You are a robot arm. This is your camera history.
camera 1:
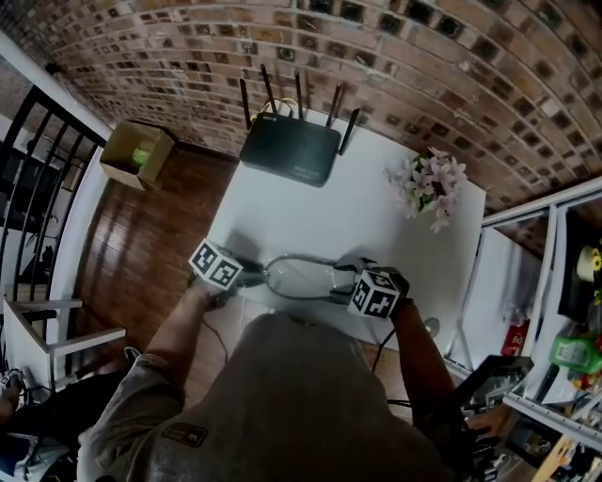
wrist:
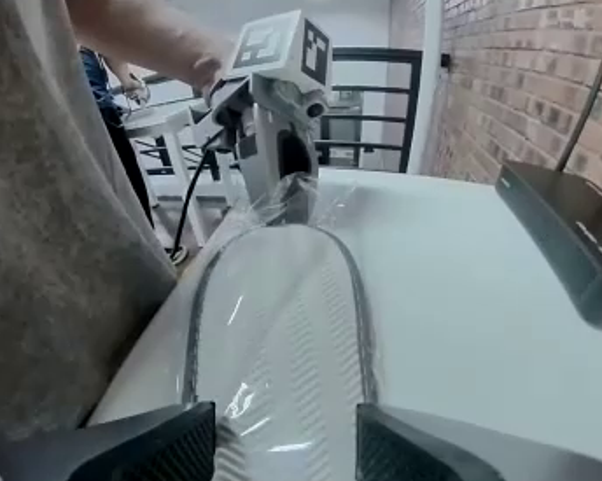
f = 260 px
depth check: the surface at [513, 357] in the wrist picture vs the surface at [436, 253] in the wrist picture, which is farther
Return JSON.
{"value": "surface at [436, 253] in the wrist picture"}
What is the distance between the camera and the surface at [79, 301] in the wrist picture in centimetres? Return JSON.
{"value_cm": 13.4}
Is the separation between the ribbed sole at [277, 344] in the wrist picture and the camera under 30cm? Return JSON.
{"value": true}
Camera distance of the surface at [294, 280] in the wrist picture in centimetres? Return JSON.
{"value_cm": 21.5}
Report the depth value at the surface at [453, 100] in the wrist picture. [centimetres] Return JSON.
{"value_cm": 121.1}
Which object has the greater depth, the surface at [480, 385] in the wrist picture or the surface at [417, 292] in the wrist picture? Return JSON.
{"value": "surface at [417, 292] in the wrist picture"}
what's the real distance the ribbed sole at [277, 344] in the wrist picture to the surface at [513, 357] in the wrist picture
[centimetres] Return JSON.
{"value_cm": 16.6}
